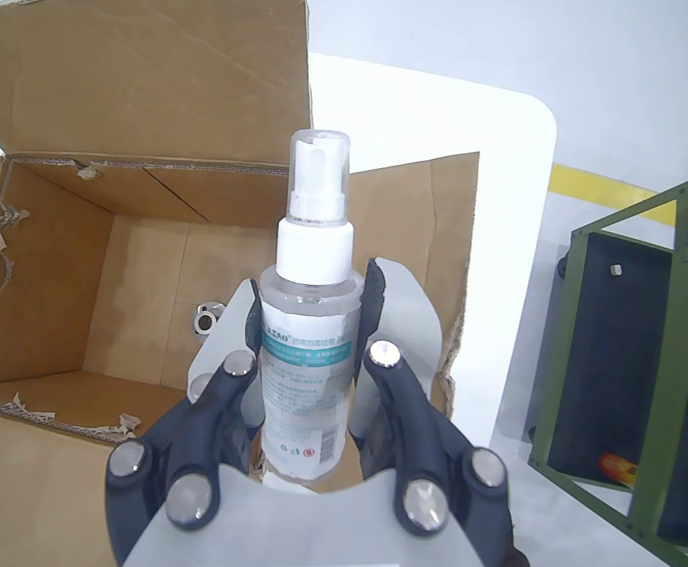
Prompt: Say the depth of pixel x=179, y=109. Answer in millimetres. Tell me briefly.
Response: 204 millimetres from the camera.

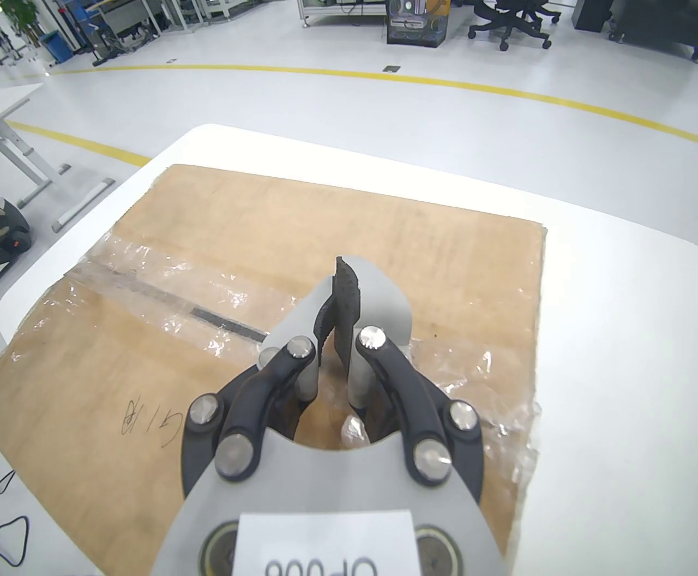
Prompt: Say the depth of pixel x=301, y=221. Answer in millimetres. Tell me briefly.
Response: 181 millimetres from the camera.

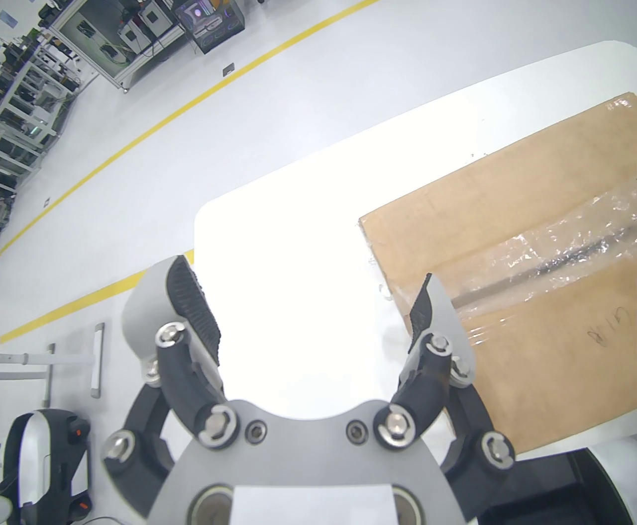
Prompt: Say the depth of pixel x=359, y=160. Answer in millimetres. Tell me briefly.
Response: 472 millimetres from the camera.

